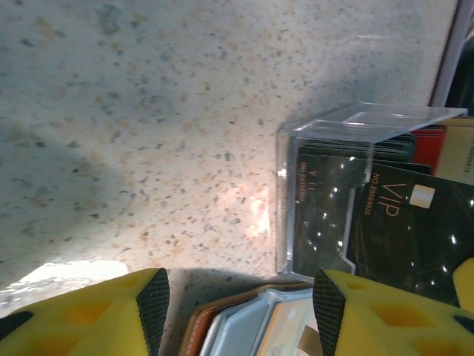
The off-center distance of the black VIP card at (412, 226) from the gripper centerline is eighty-five millimetres to the right.
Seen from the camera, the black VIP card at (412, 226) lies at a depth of one hundred forty-two millimetres.
